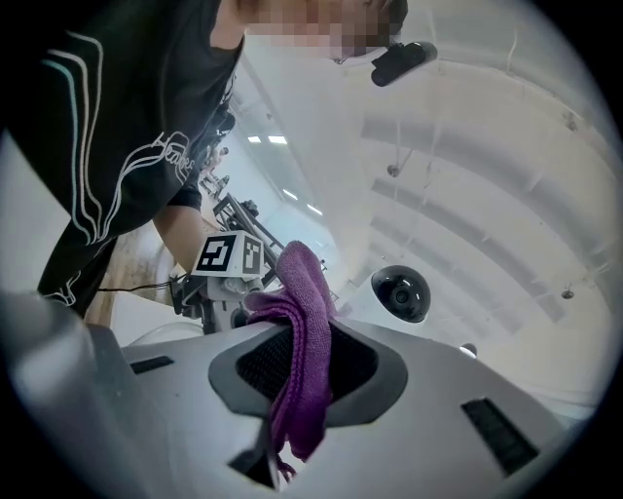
3D distance between the point at column 375, row 146 and the point at column 338, row 134: 0.82 meters
the point at column 260, row 137 distance to camera: 4.76 meters
larger camera distance the point at column 378, row 261 or the point at column 446, row 294: the point at column 378, row 261
